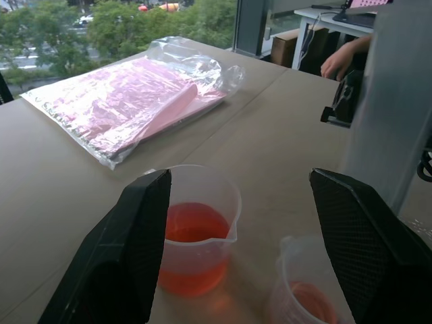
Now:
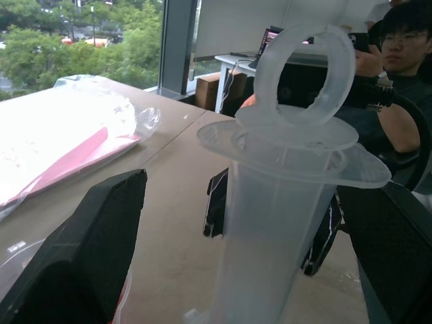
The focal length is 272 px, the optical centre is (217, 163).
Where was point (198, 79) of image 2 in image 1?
[275, 38]
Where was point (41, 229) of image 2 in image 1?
[153, 169]
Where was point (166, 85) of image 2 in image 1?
[241, 46]
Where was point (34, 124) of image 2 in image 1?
[135, 83]
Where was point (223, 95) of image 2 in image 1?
[301, 54]
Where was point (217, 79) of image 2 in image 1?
[295, 37]
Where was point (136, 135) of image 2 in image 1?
[223, 92]
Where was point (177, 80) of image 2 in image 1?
[253, 40]
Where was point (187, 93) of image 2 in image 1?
[263, 54]
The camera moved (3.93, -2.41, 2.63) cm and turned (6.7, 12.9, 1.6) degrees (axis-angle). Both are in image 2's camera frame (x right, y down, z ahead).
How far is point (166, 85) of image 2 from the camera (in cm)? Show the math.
In image 1: (241, 46)
Lens distortion: small
Without the rotation = (241, 46) rotated by (-6.7, -12.9, -1.6) degrees = (177, 82)
Parallax in x = 177 - 166 = 11 px
Pixels from centre = 177 - 217 = -40 px
Depth = (focal length × move right - pixels from centre × move ahead) / parallax = (272 × 3.93 - (-40) × 2.63) / 11 = (1068.96 - (-105.2)) / 11 = 1174.16 / 11 = 106.7 cm
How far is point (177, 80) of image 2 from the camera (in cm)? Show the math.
In image 1: (253, 40)
Lens distortion: small
Without the rotation = (253, 40) rotated by (-6.7, -12.9, -1.6) degrees = (188, 77)
Parallax in x = 188 - 177 = 11 px
Pixels from centre = 188 - 217 = -29 px
Depth = (focal length × move right - pixels from centre × move ahead) / parallax = (272 × 3.93 - (-29) × 2.63) / 11 = (1068.96 - (-76.27)) / 11 = 1145.23 / 11 = 104.1 cm
